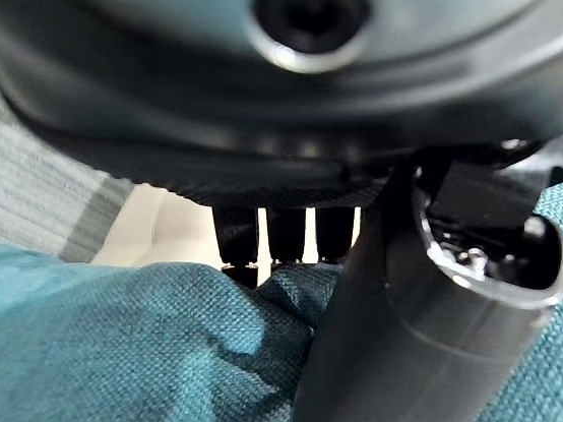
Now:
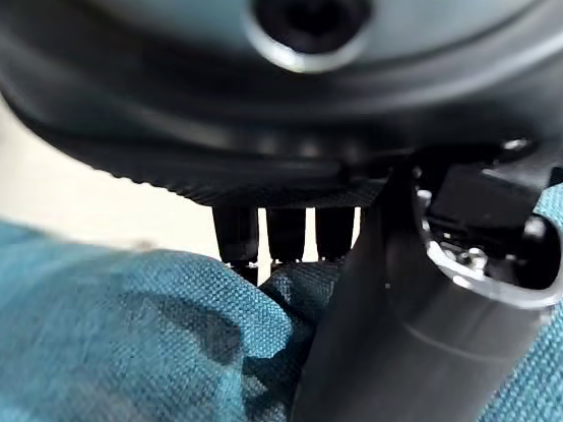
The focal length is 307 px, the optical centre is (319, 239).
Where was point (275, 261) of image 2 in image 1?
on the gripper
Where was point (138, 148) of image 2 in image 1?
on the gripper
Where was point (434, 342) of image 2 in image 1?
on the gripper
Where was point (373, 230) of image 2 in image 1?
on the gripper
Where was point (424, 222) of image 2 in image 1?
on the gripper
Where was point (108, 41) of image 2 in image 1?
on the gripper
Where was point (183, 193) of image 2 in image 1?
on the gripper
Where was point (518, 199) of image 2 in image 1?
on the gripper
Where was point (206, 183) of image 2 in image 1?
on the gripper
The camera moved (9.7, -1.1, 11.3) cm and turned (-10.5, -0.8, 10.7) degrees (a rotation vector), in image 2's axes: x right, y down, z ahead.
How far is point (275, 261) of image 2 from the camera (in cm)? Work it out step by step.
Match in image 1: it moves with the camera, so can't triangulate
Depth by eye: about 13.9 cm
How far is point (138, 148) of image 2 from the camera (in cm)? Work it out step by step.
Match in image 1: it moves with the camera, so can't triangulate
Depth by eye: about 6.3 cm
